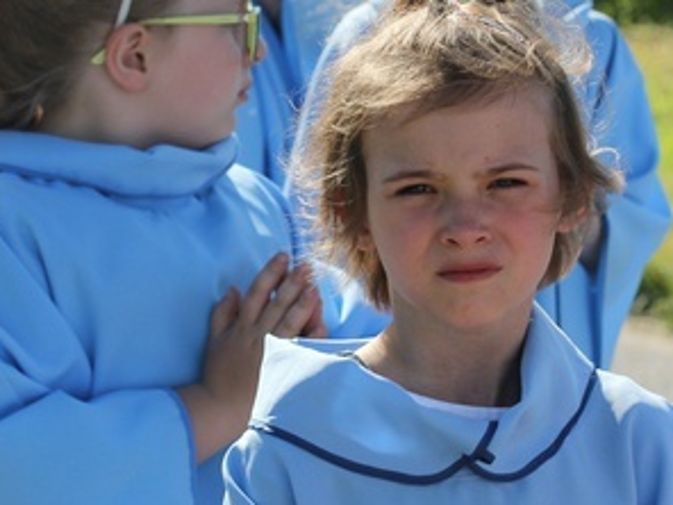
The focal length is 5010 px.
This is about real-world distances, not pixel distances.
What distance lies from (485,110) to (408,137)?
90 millimetres

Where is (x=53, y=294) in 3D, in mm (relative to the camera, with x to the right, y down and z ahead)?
(-373, 55, 6605)

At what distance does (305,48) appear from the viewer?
9.70 m

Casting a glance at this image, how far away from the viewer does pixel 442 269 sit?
5.39 m

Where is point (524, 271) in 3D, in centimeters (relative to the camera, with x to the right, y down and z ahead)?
(20, 2, 545)

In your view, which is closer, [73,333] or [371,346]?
[371,346]

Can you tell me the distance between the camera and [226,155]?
691 cm

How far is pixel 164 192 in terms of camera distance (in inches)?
267

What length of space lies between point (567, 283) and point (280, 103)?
107 centimetres

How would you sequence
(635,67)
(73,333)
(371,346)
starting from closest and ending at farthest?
(371,346) → (73,333) → (635,67)

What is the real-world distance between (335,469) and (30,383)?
121 centimetres

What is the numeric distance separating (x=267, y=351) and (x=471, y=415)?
32cm

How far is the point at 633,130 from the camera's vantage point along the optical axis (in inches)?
348

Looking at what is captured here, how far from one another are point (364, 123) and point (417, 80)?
0.11 m

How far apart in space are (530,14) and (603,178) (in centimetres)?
21

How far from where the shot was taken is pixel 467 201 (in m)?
5.43

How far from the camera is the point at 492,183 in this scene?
5.46 m

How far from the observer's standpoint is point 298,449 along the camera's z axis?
5280mm

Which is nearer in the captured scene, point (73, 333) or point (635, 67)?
point (73, 333)

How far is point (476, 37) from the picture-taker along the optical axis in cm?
552

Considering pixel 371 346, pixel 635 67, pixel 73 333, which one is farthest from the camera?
pixel 635 67

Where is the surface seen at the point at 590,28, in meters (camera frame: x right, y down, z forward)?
(0.43, -0.38, 8.54)
